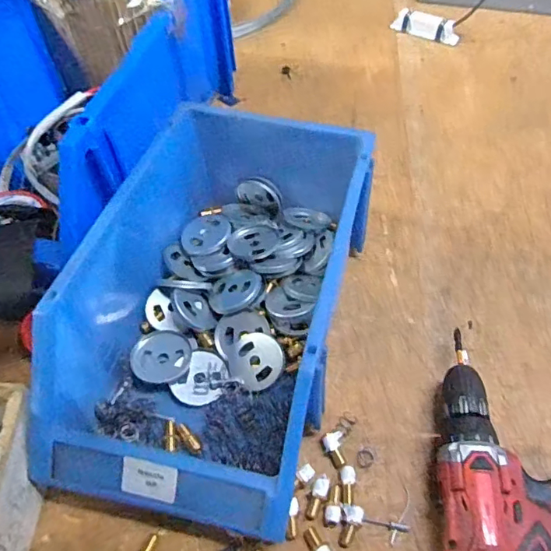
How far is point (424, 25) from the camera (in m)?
0.805
